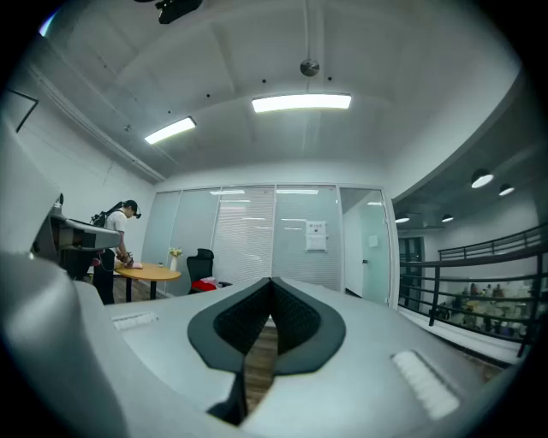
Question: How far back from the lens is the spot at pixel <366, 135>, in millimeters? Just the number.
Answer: 2083

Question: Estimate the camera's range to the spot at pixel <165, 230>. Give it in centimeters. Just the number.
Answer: 238.9

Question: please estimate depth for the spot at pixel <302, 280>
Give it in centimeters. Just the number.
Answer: 179.4

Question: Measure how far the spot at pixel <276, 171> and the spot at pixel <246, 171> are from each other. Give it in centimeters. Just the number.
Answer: 59.6

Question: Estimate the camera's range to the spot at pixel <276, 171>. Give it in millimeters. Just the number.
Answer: 2349

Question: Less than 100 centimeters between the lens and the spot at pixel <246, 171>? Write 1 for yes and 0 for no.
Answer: 0

